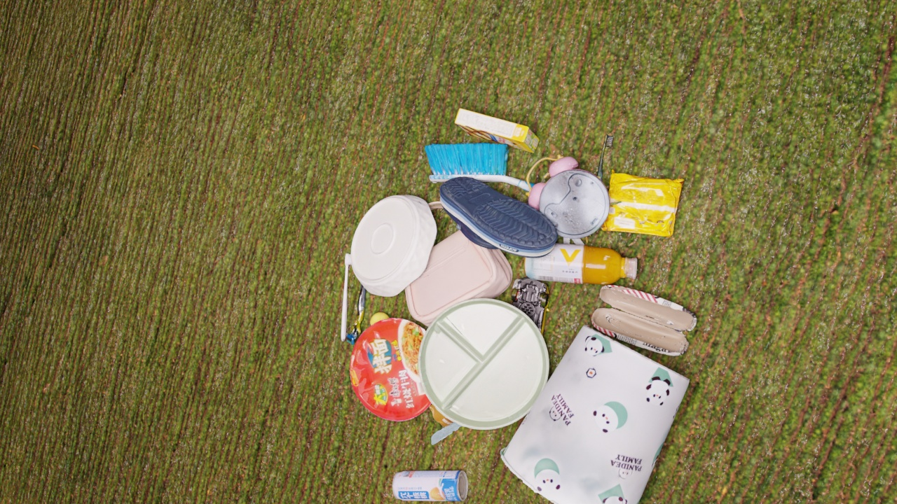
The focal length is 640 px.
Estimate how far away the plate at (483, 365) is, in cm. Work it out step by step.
Endpoints: (483, 298), (483, 430)
True size ≈ 23.2 cm
Apparent size = 430 − 298 = 132 px
Distance = focal length × true size / apparent size = 640 × 23.2 / 132 = 112.5 cm
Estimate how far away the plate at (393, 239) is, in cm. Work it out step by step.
Endpoints: (393, 195), (393, 296)
True size ≈ 19.3 cm
Apparent size = 296 − 195 = 101 px
Distance = focal length × true size / apparent size = 640 × 19.3 / 101 = 122.3 cm
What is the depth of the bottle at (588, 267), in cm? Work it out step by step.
Endpoints: (524, 260), (636, 267)
True size ≈ 19.5 cm
Apparent size = √((636 − 524)² + (267 − 260)²) = 112 px
Distance = focal length × true size / apparent size = 640 × 19.5 / 112 = 111.4 cm
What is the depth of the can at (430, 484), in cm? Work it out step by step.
Endpoints: (392, 485), (468, 485)
True size ≈ 14.2 cm
Apparent size = 468 − 392 = 76 px
Distance = focal length × true size / apparent size = 640 × 14.2 / 76 = 119.6 cm
